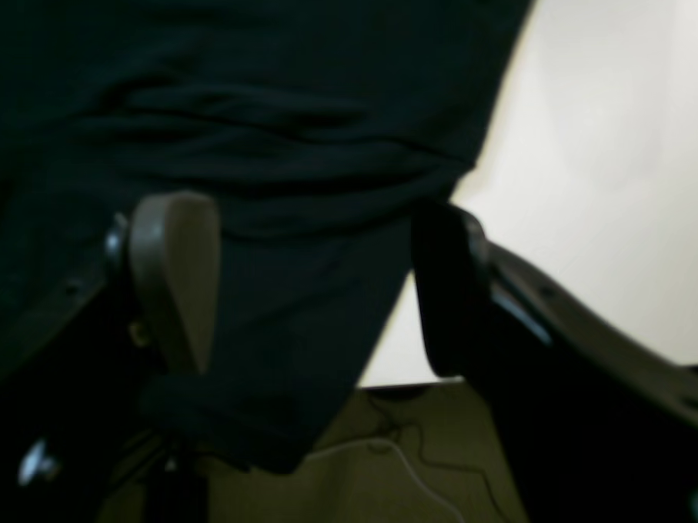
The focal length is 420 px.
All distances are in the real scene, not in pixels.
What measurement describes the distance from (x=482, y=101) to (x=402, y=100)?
4.4 centimetres

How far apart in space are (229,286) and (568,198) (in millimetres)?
181

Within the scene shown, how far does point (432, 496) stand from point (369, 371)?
851 mm

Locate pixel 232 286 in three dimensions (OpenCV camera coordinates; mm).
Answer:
(-55, 12, 194)

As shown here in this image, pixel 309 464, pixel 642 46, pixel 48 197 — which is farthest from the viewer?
pixel 309 464

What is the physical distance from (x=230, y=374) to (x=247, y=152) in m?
0.108

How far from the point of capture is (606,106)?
247 mm

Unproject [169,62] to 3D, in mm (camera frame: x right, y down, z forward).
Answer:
(-93, -103, 210)

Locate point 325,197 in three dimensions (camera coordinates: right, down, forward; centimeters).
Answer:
(-1.2, -3.2, 21.0)

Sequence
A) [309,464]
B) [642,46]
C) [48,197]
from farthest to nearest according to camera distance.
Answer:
[309,464]
[642,46]
[48,197]

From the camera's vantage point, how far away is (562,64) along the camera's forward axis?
24.8 cm

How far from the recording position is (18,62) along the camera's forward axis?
20.0cm

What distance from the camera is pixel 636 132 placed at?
24.7 centimetres

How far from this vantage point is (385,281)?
204 millimetres

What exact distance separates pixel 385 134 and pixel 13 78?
19.2cm

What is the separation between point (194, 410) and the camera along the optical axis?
17.9 centimetres

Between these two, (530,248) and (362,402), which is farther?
(362,402)

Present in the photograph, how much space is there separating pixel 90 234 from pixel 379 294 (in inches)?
5.42

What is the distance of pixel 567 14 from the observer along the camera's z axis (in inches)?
9.98

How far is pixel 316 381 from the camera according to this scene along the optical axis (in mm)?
191

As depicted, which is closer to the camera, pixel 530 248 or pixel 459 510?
pixel 530 248

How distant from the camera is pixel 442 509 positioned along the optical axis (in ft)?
2.960
